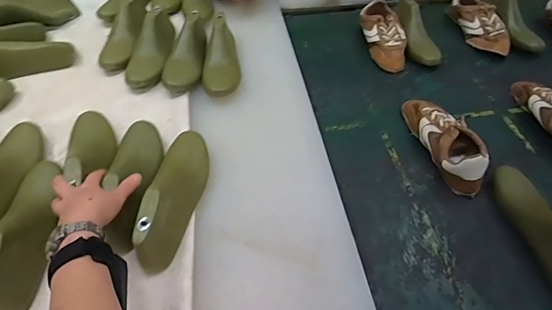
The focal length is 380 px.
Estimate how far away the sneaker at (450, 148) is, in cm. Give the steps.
Edge pixels: (410, 99), (476, 195)
Real size across the view ≈ 21.7 cm
Size in the image = √((476 − 410)² + (195 − 99)²) = 116 px
Depth = focal length × real size ÷ size in the image = 380 × 21.7 ÷ 116 = 71.1 cm
